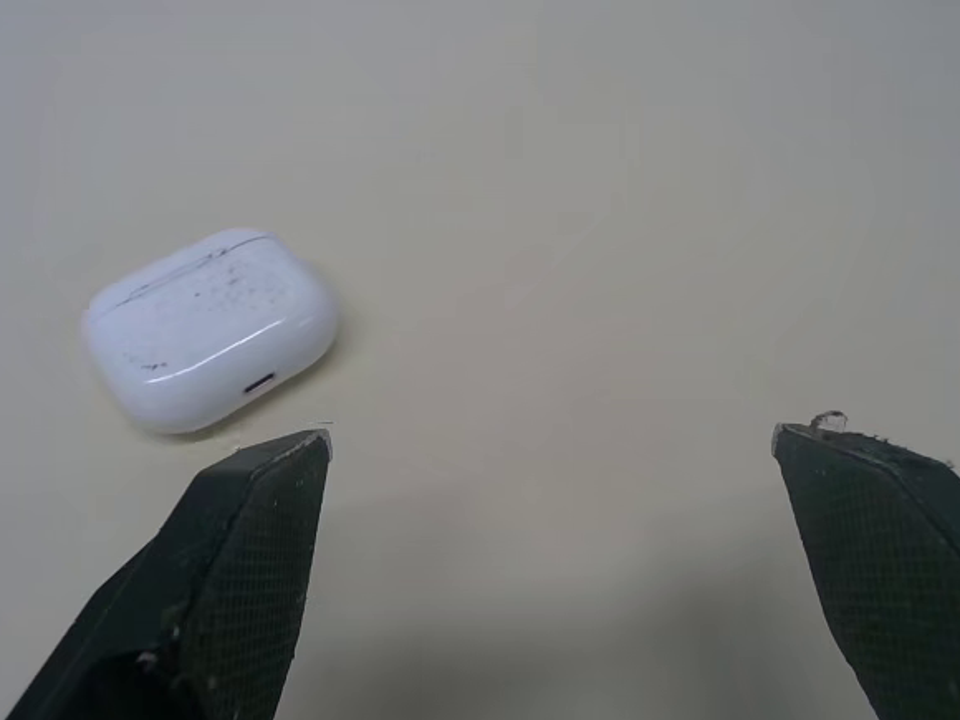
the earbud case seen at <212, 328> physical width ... 1.9 in
